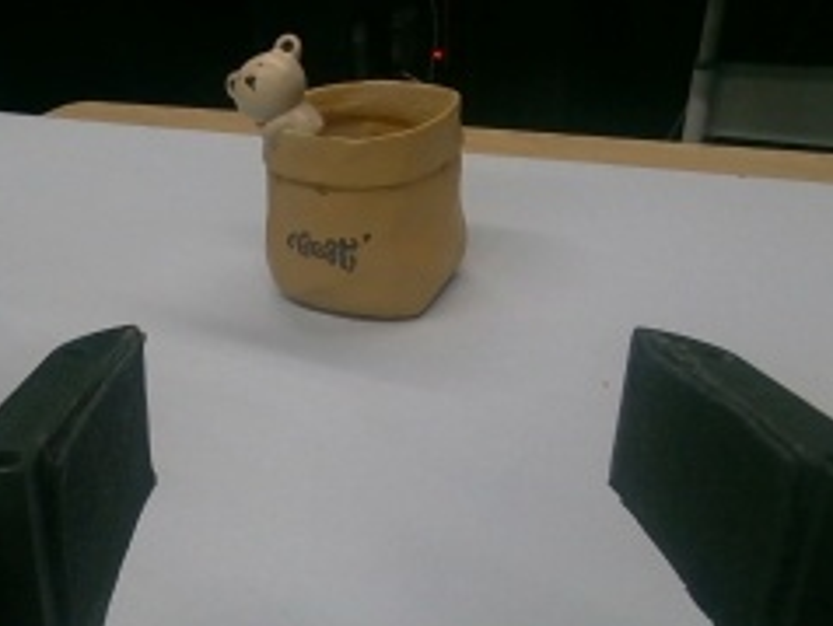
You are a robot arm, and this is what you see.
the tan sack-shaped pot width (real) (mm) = 72
